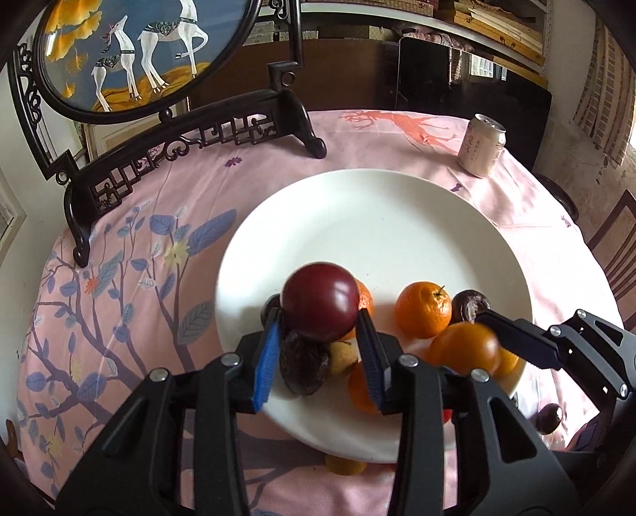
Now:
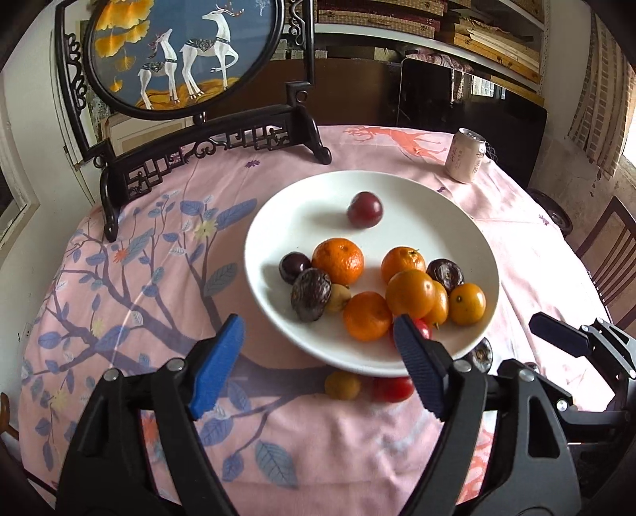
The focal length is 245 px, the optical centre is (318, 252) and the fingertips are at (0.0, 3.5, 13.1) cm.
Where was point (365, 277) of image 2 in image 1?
[374, 318]
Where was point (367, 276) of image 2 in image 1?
[376, 317]
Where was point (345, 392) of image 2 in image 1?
[348, 470]
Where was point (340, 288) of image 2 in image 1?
[341, 349]
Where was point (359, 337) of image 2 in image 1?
[367, 412]
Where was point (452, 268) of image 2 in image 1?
[480, 303]
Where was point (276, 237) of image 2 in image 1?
[258, 267]
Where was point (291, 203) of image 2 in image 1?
[278, 216]
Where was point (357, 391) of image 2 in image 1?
[363, 468]
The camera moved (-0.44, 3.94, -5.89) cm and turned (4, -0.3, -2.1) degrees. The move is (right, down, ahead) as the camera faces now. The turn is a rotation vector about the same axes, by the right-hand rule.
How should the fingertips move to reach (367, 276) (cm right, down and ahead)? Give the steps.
In image 1: (376, 317)
Lens distortion: small
With the camera's turn undone = (376, 317) rotated by (-4, 0.3, 2.1) degrees = (376, 338)
Disparity in y = 338 − 276 = 62 px
Pixels from centre = 338 − 252 = 86 px
Depth = (focal length × move down − pixels from centre × move ahead) / disparity = (245 × 3.94 − 86 × (-5.89)) / 62 = (965.3 − (-506.54)) / 62 = 1471.84 / 62 = 23.7 cm
Right of the camera = (x − centre x) × depth / focal length = (367 − 318) × 23.7 / 245 = 4.7 cm
Down from the camera = (y − centre y) × depth / focal length = (276 − 252) × 23.7 / 245 = 2.3 cm
Offset = (right, down, depth) − fingertips = (4.7, 2.3, 23.7) − (0.0, 3.5, 13.1) = (4.7, -1.2, 10.6) cm
Is that point where the fingertips would close? no
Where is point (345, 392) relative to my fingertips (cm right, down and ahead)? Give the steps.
In image 1: (348, 470)
Lens distortion: too large to triangulate
Depth ≈ 14.9 cm
Right of the camera ≈ 1.9 cm
Down from the camera ≈ 9.7 cm
Offset = (right, down, depth) − fingertips = (1.9, 9.7, 14.9) − (0.0, 3.5, 13.1) = (1.9, 6.2, 1.8) cm
Is that point where the fingertips would close? no
